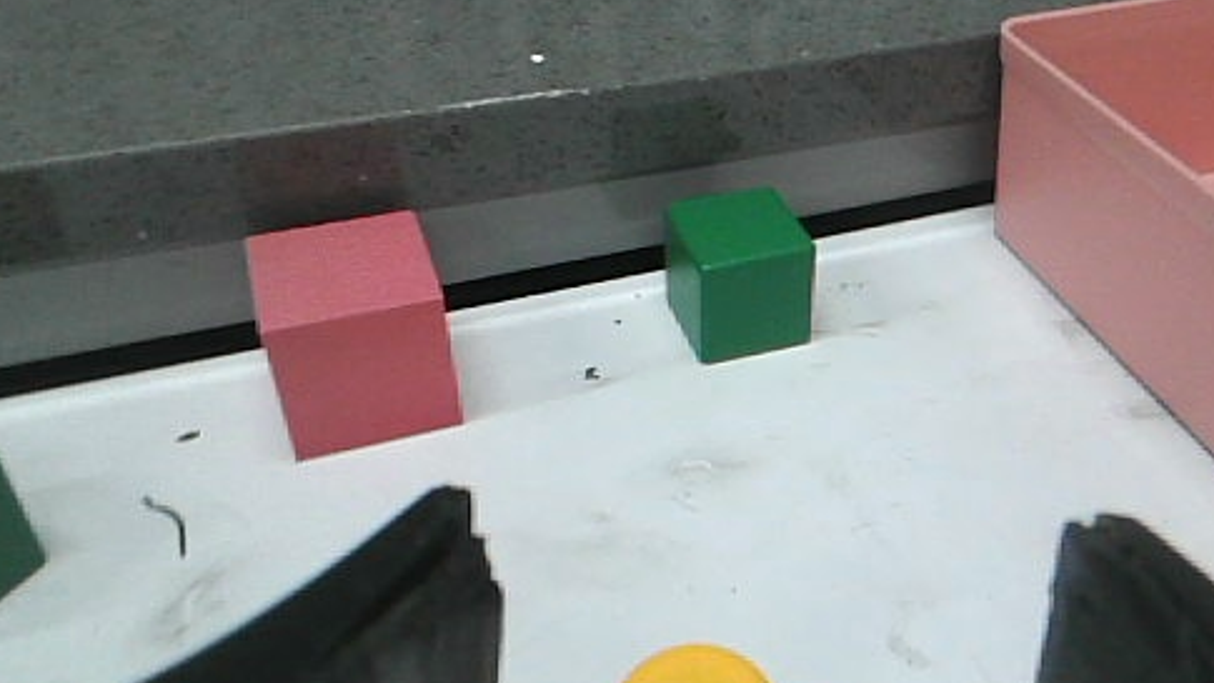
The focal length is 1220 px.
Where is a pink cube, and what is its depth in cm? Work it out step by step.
Location: (349, 291)
Edges: (331, 224), (379, 442)
Apparent span = sqrt((379 - 331)^2 + (442 - 224)^2) = 223 px
Actual span: about 8.1 cm
Depth = focal length * actual span / apparent span = 1220 * 8.1 / 223 = 44.3 cm
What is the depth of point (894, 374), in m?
0.495
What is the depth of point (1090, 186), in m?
0.488
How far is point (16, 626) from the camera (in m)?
0.380
